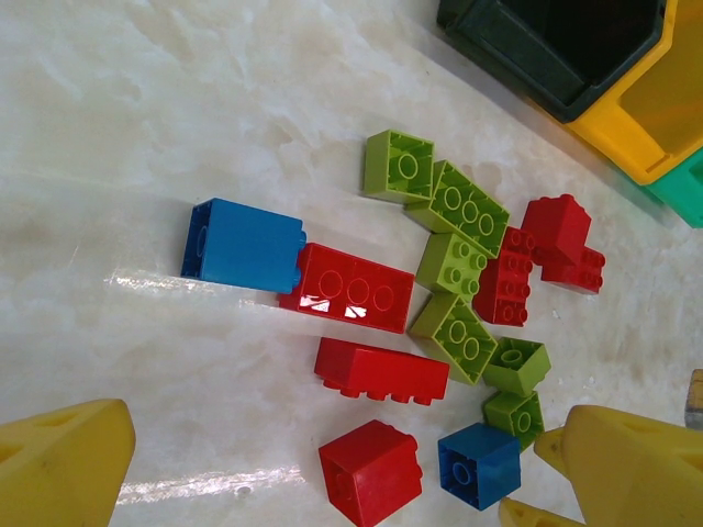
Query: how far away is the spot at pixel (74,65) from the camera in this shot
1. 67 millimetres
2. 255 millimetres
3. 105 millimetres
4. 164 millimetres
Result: 4.
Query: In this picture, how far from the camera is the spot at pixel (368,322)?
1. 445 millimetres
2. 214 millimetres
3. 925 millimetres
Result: 2.
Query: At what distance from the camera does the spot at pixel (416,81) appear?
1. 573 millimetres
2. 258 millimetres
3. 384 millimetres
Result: 2.
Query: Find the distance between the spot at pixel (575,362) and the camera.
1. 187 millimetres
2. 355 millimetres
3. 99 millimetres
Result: 2.
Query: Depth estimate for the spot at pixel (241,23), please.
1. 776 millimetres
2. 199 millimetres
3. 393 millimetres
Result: 2.
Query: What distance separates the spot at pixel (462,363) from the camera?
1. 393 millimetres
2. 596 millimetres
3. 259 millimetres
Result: 3.
